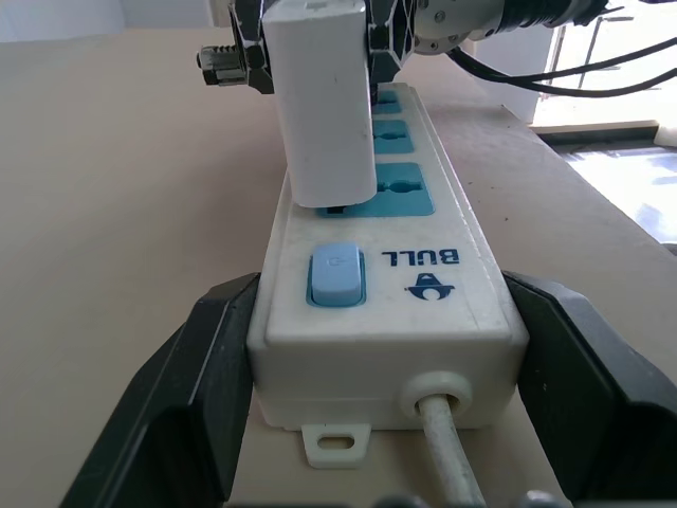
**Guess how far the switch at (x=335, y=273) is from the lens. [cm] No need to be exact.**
9

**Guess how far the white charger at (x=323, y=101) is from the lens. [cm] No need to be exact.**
9

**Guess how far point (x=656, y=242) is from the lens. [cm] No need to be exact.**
16

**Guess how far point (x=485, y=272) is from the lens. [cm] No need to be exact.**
9

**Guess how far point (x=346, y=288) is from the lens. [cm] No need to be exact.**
9

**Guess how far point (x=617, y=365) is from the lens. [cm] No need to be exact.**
6

